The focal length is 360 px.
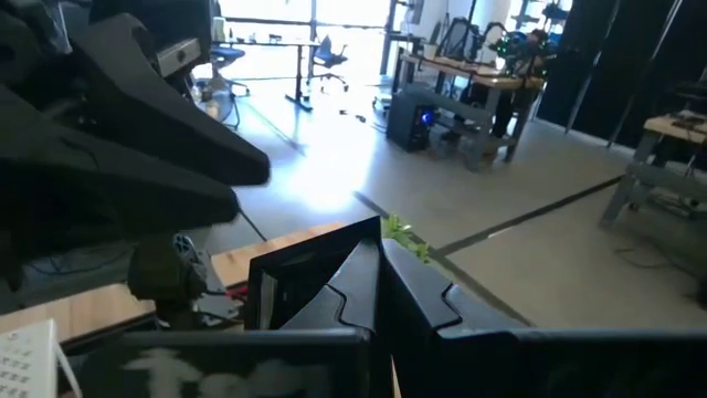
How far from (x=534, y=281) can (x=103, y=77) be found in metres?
2.38

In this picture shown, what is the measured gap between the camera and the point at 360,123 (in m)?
4.34

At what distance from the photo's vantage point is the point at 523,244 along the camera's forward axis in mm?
2445

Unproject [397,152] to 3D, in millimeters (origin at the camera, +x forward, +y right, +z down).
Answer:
(3689, 464, -450)

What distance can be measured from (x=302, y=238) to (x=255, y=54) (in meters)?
4.31

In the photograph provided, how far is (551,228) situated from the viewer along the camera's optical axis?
2.67m

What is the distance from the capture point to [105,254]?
1.79 meters

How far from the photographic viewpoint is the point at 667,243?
2.62 metres

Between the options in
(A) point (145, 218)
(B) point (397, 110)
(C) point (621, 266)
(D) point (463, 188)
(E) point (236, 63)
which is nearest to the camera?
(A) point (145, 218)

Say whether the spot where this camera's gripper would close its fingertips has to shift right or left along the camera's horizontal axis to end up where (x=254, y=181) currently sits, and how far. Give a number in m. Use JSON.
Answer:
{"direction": "left", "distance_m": 0.043}

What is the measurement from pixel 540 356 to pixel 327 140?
3.76 m

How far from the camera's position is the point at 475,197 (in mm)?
2979

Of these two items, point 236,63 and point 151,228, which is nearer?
point 151,228

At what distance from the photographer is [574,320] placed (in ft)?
6.18

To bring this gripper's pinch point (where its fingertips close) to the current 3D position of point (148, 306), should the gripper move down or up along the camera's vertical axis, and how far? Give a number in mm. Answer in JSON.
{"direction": "down", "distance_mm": 163}

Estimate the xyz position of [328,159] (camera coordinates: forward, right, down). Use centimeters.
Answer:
(335.5, -21.5, -33.7)

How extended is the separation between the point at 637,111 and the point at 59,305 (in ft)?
17.60

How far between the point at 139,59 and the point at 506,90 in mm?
3500

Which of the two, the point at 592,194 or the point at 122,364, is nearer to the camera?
the point at 122,364

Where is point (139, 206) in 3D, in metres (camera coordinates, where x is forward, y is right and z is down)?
(0.104, -0.062, 0.003)

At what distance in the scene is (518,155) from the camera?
12.910ft

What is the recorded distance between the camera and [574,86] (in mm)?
4557

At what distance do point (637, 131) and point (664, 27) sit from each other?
1109 millimetres

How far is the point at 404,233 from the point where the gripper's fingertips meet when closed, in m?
0.53

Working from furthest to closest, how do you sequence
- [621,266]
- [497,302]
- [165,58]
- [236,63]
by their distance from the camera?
[236,63], [621,266], [497,302], [165,58]

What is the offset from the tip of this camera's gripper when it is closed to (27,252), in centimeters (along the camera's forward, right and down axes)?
(0.4, -11.3, -0.1)

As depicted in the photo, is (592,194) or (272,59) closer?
(592,194)
